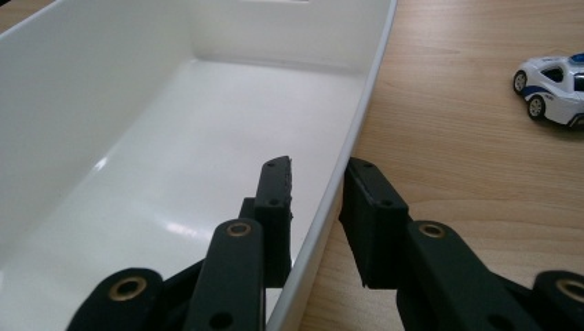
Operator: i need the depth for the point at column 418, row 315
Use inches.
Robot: It's roughly 2.6 inches from the lens.
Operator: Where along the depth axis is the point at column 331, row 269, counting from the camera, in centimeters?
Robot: The depth is 15.8 centimeters.
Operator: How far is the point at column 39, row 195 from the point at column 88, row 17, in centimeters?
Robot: Somewhere around 12.3 centimeters.
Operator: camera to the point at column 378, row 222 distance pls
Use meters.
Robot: It's about 0.073 meters away.
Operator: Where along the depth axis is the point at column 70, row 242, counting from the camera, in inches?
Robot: I'd say 7.3 inches.
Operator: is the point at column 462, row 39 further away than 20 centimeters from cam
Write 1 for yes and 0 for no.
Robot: 1
